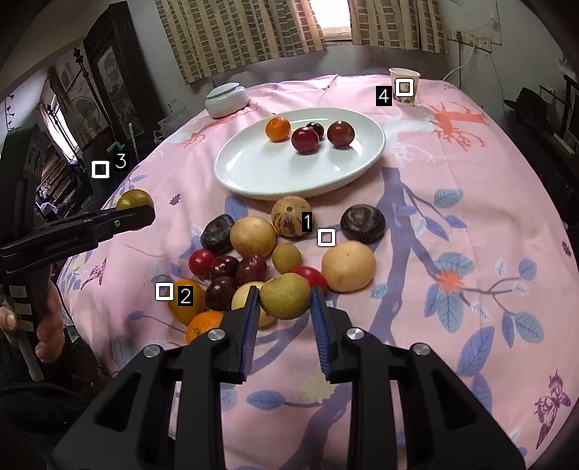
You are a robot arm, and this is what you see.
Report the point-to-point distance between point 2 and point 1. 192 mm
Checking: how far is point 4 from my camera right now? 352 mm
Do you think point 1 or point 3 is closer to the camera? point 1
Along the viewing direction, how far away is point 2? 225 mm
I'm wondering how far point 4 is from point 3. 2313 mm
